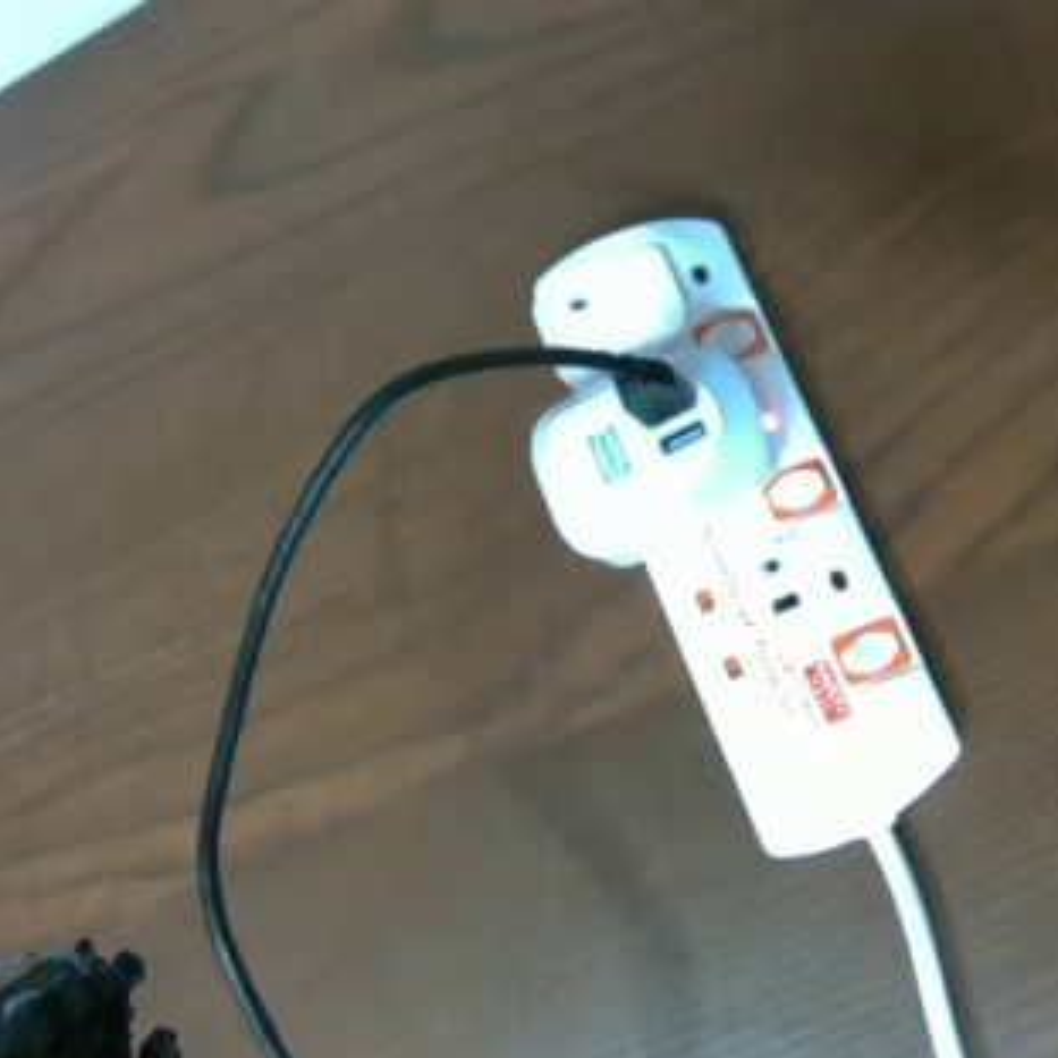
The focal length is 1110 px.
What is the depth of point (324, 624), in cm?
40.7
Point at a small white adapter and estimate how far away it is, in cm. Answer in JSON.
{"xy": [695, 488], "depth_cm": 32.2}
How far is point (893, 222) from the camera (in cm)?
37.4
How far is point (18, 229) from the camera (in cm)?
46.4
